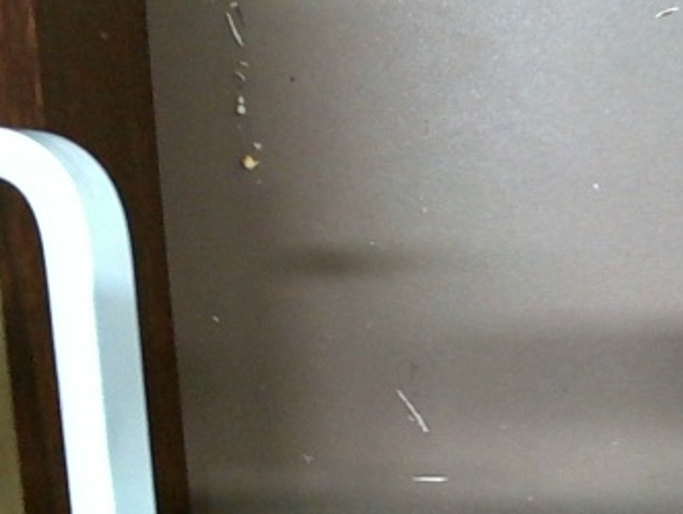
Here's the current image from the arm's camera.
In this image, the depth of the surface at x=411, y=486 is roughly 27.1 centimeters.
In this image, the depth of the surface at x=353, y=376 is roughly 27.4 centimeters.
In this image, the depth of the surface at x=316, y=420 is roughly 28.0 centimeters.
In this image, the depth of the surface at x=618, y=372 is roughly 24.5 centimeters.
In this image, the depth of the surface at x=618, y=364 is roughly 24.4 centimeters.
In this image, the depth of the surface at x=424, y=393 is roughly 26.6 centimeters.
